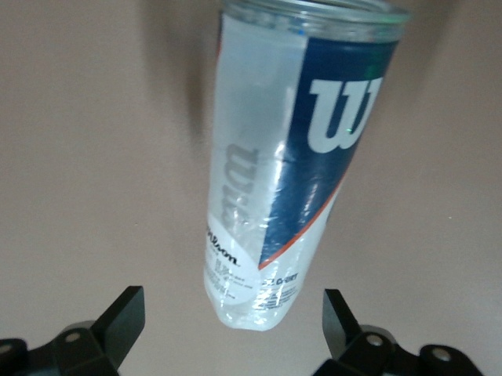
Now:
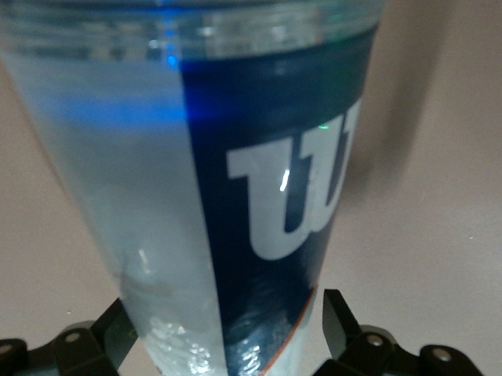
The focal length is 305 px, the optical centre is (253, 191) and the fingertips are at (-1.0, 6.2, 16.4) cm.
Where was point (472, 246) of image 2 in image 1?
[448, 224]
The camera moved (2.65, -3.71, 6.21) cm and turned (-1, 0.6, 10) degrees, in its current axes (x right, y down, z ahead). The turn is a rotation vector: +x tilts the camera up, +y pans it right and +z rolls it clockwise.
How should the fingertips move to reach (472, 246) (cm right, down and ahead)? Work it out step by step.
Match in image 1: (448, 224)
Lens distortion: small
Without the rotation = (448, 224) rotated by (1, -0.6, -10) degrees = (446, 185)
Shift in y = 185 - 246 = -61 px
Pixels from centre = 185 - 191 = -6 px
Depth = (focal length * move down - pixels from centre * move ahead) / shift = (305 * (-3.71) - (-6) * 6.21) / (-61) = (-1131.55 - (-37.26)) / (-61) = -1094.29 / (-61) = 17.9 cm
Right of the camera ≈ 13.0 cm
Down from the camera ≈ 3.3 cm
Offset = (right, down, depth) - fingertips = (13.0, 3.3, 17.9) - (-1.0, 6.2, 16.4) = (14.0, -2.9, 1.5) cm
Between the fingers? no
